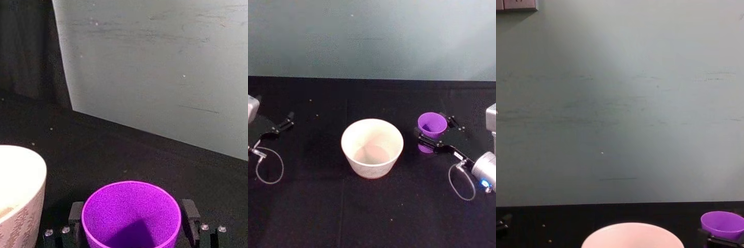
Prompt: How far is it from the spot at pixel <228, 14> over to the cup at <129, 220>?
a. 56.5 cm
b. 95.5 cm
Response: a

Prompt: distance from camera to the cup at <129, 220>?
a. 10.2 cm
b. 27.5 cm
c. 45.1 cm
d. 16.8 cm
Response: d

Prompt: Next, the distance between the spot at pixel <224, 116> and the spot at pixel <47, 61>.
a. 487.4 cm
b. 61.2 cm
c. 122.2 cm
d. 244.1 cm
Response: b

Prompt: the depth at the spot at pixel <101, 143>?
a. 4.5 cm
b. 41.1 cm
c. 9.3 cm
d. 19.6 cm
Response: b

Prompt: I'm trying to tell which is farther from the camera, the spot at pixel <71, 148> or the spot at pixel <228, 14>.
a. the spot at pixel <71, 148>
b. the spot at pixel <228, 14>
Response: b

